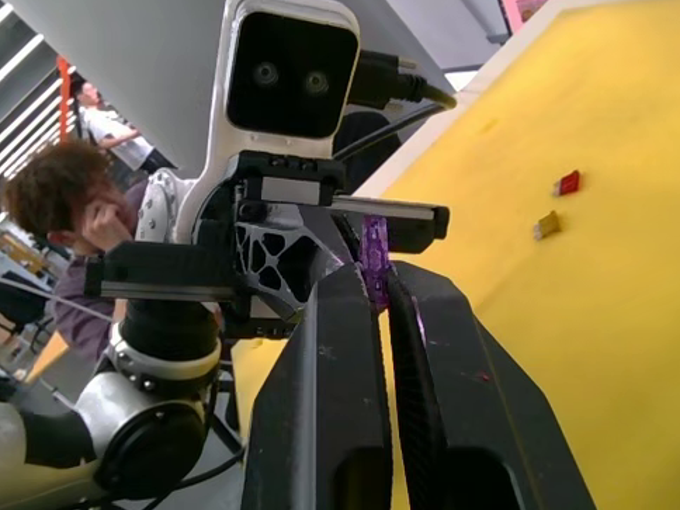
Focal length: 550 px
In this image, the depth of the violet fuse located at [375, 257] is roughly 10 cm.
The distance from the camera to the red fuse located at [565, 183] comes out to 38 cm.
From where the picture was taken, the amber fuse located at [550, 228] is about 37 cm away.
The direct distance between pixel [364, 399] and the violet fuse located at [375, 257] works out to 4 cm.
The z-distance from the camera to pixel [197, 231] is 18 cm.
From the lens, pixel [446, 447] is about 6 cm away.
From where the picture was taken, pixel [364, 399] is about 6 cm away.
